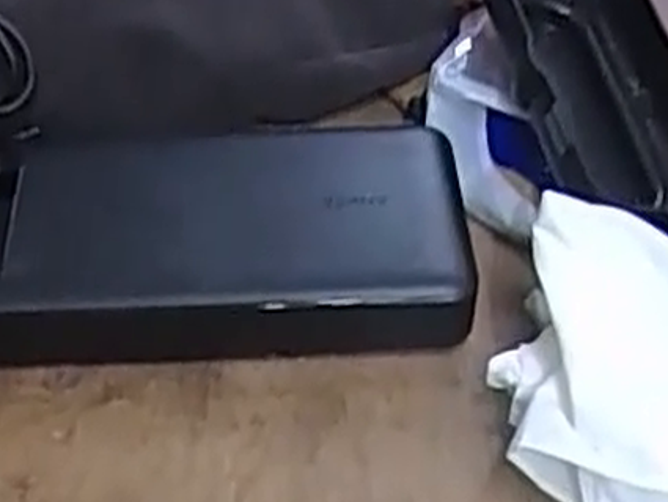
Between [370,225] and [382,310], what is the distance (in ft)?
0.087

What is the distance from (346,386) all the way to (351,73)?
4.73 inches

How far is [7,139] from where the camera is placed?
36.6cm

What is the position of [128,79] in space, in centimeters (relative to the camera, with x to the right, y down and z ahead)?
(-6.3, -5.2, 37.7)

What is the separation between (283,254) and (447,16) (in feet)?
0.421

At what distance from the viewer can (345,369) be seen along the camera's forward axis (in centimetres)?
34.6

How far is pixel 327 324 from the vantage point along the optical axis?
0.340 meters

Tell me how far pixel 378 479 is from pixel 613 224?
0.291ft

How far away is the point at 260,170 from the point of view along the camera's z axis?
36.2cm

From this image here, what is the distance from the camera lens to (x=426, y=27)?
42.3 cm

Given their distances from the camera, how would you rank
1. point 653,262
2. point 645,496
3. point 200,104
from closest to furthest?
point 645,496 < point 653,262 < point 200,104

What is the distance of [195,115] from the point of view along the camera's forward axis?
37.6cm

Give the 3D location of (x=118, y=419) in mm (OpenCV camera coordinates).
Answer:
(-57, 45, 333)

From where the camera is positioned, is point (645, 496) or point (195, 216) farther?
point (195, 216)

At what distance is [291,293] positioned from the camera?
336 millimetres

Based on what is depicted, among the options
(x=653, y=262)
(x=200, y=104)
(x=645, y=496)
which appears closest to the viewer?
(x=645, y=496)

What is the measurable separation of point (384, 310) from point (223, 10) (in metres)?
0.113

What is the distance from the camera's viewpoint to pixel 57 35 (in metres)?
0.373

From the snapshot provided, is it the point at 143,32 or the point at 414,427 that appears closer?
the point at 414,427

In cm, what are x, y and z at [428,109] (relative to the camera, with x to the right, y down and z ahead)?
(3.0, -4.5, 39.5)

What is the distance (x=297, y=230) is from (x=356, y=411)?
5.2 centimetres

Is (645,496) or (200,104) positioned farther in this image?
(200,104)

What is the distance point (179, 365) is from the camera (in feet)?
1.134
